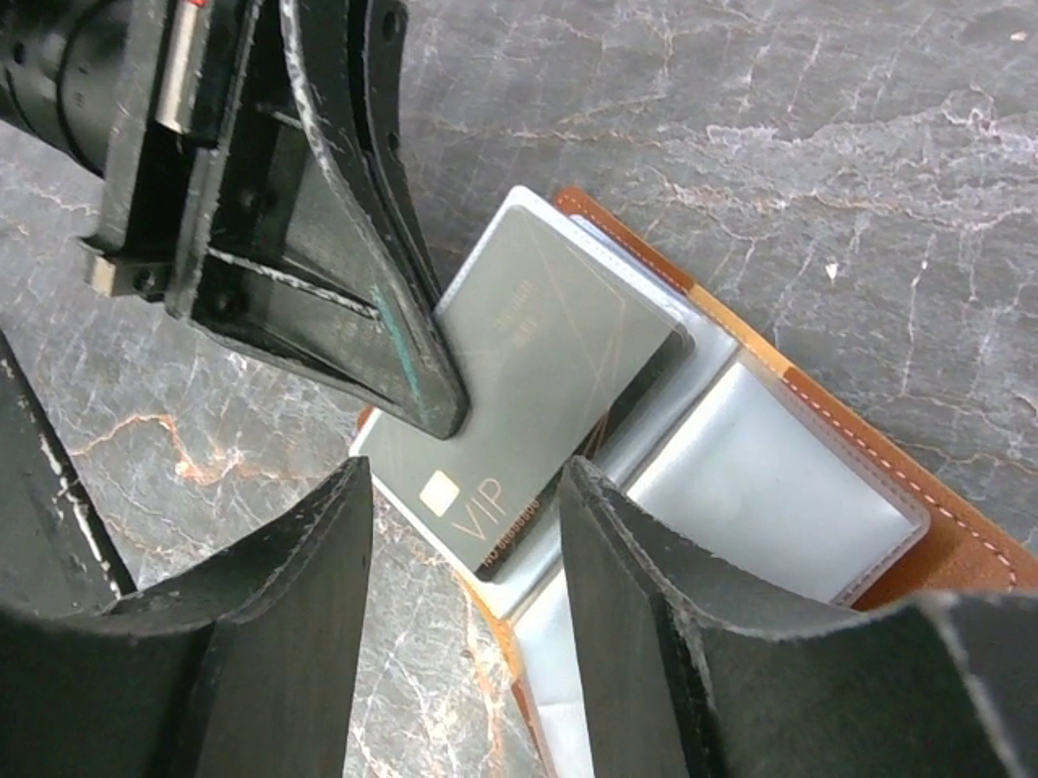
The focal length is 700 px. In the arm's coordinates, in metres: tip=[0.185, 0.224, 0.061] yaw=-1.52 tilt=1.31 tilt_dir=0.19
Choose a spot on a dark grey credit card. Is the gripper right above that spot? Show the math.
Dark grey credit card: at (555, 333)
Spot straight below the gripper: (530, 504)
Error right in the image ≈ 0.015 m
Error up in the image ≈ 0.036 m
Image right, in the arm's axes = (cos(yaw), sin(yaw)) = (cos(-1.52), sin(-1.52)) = (0.051, -0.999)
Image up, in the arm's axes = (-sin(yaw), cos(yaw)) = (0.999, 0.051)
Move = error right × image right + error up × image up = 0.015 × (0.051, -0.999) + 0.036 × (0.999, 0.051) = (0.037, -0.013) m
New position = tip + move = (0.185, 0.224) + (0.037, -0.013) = (0.222, 0.211) m
Length of the move = √(0.037² + (-0.013)²) = 0.039 m
Lined up (within 0.02 m)? 0.039 ≥ 0.02, so no
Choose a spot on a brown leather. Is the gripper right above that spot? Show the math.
Brown leather: at (965, 555)
Spot straight below the gripper: (530, 504)
Error right in the image ≈ 0.090 m
Error up in the image ≈ -0.019 m
Image right, in the arm's axes = (cos(yaw), sin(yaw)) = (cos(-1.52), sin(-1.52)) = (0.051, -0.999)
Image up, in the arm's axes = (-sin(yaw), cos(yaw)) = (0.999, 0.051)
Move = error right × image right + error up × image up = 0.090 × (0.051, -0.999) + (-0.019) × (0.999, 0.051) = (-0.014, -0.091) m
New position = tip + move = (0.185, 0.224) + (-0.014, -0.091) = (0.171, 0.133) m
Length of the move = √((-0.014)² + (-0.091)²) = 0.092 m
Lined up (within 0.02 m)? 0.092 ≥ 0.02, so no
